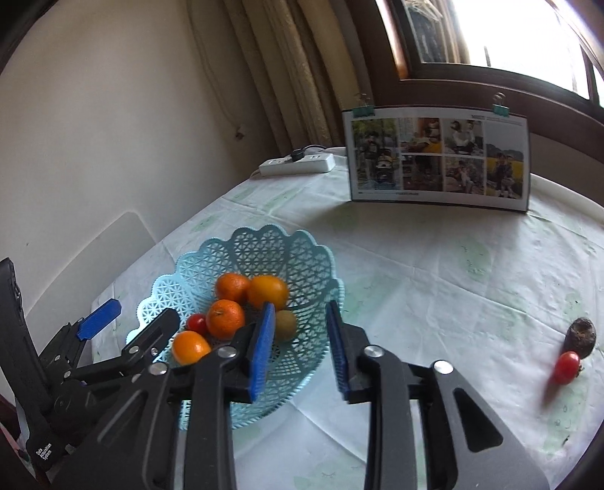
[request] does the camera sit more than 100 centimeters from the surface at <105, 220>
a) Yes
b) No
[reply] b
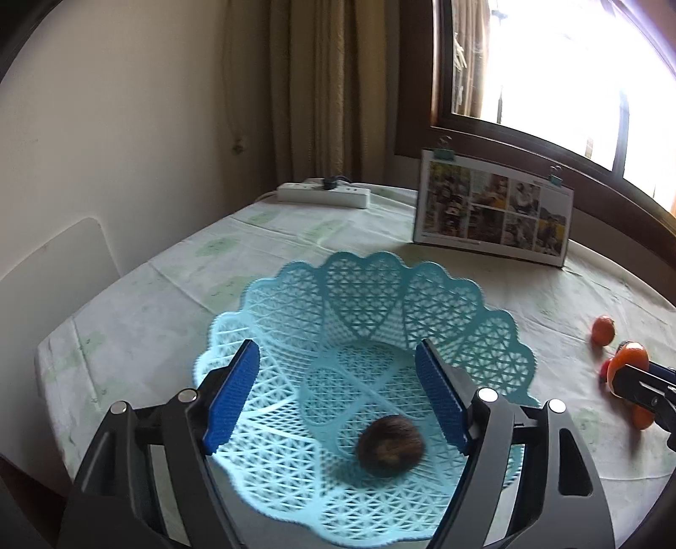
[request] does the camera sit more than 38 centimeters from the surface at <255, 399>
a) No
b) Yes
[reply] a
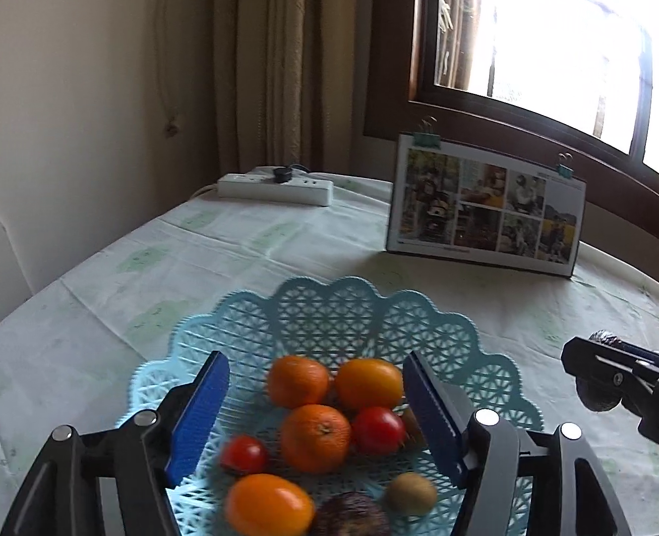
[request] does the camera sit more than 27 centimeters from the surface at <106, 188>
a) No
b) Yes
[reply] b
